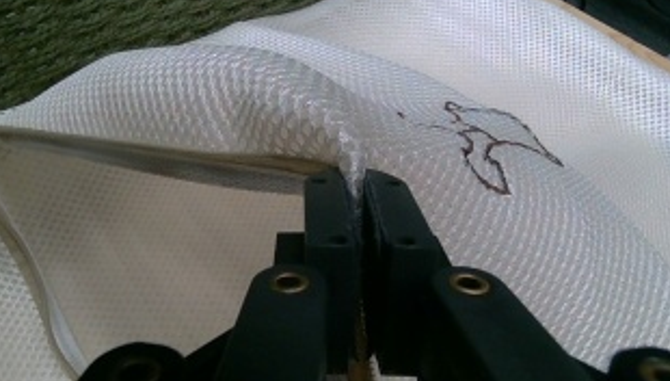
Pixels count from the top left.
Hey, which is nearer the camera, the surface at (297, 310) or the surface at (394, 202)?
A) the surface at (297, 310)
B) the surface at (394, 202)
Answer: A
Hey, which is nearer the camera, the surface at (143, 191) or the surface at (407, 217)?
A) the surface at (143, 191)
B) the surface at (407, 217)
Answer: B
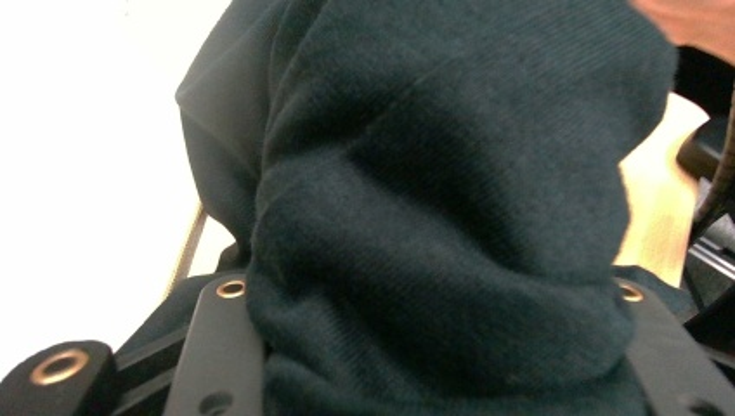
Hey, which is nearer the camera, the surface at (222, 160) or the surface at (429, 82)?
A) the surface at (429, 82)
B) the surface at (222, 160)
Answer: A
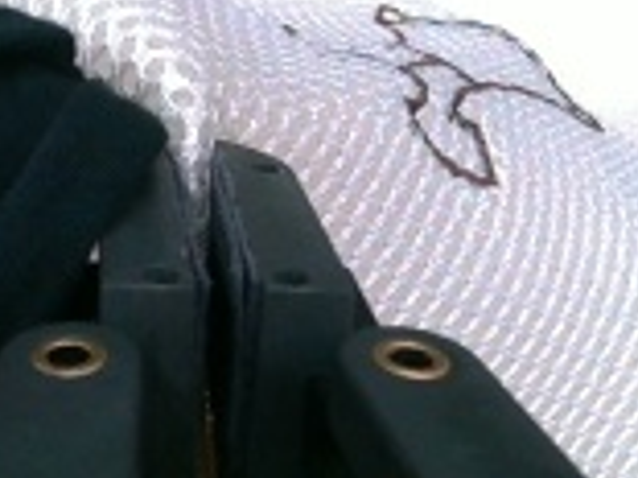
Hey, which is nearer the camera, the surface at (10, 232) or the surface at (257, 166)?
A) the surface at (257, 166)
B) the surface at (10, 232)
Answer: B
